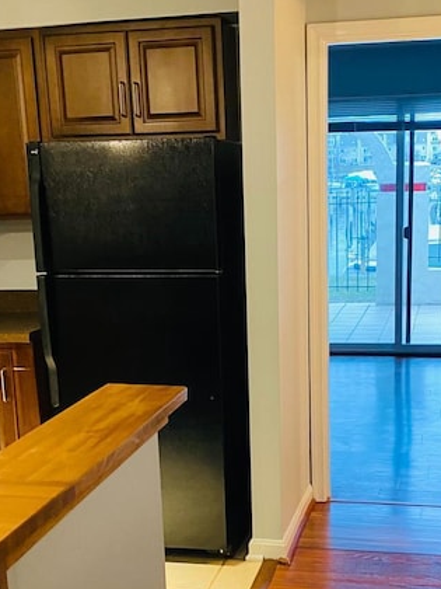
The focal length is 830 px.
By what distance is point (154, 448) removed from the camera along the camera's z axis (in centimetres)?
183

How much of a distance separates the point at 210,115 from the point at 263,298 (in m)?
0.81

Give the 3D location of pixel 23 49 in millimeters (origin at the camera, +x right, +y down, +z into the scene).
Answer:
(-823, -1014, 3701)

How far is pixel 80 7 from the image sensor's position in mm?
3737

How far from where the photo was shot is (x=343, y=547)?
3.39 metres

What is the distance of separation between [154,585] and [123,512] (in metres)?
0.29

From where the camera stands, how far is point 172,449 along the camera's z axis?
3.28 metres

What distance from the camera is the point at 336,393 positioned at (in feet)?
20.4

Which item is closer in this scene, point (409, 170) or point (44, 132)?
point (44, 132)

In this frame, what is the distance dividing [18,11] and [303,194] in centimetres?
145

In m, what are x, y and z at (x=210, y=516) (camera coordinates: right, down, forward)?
(-0.04, 0.89, 3.27)

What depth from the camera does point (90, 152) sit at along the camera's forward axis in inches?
127

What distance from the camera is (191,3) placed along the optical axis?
11.9 ft

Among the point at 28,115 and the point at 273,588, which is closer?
the point at 273,588

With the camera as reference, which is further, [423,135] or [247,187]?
[423,135]

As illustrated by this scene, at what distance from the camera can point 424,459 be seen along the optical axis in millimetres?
4515

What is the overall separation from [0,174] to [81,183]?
0.70 m

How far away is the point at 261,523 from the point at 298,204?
1.36 metres

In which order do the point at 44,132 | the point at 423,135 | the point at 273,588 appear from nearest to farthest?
the point at 273,588, the point at 44,132, the point at 423,135

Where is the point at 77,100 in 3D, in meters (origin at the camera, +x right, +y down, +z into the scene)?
(-0.59, -0.80, 3.65)

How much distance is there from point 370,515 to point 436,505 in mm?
344

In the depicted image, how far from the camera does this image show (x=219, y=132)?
11.5 feet

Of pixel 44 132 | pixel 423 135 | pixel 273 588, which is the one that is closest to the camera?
pixel 273 588
